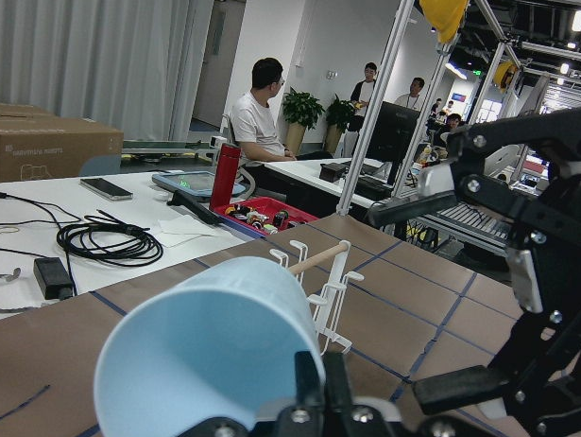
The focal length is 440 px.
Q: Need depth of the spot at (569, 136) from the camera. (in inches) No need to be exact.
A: Maybe 7 in.
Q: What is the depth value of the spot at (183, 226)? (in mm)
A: The spot at (183, 226) sits about 1243 mm away.
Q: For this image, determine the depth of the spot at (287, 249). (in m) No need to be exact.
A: 1.09 m from the camera.
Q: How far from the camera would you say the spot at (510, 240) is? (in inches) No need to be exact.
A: Close to 8 in.
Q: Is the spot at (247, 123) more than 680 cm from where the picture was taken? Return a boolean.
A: false
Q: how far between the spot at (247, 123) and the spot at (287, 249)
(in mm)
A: Around 1809 mm.
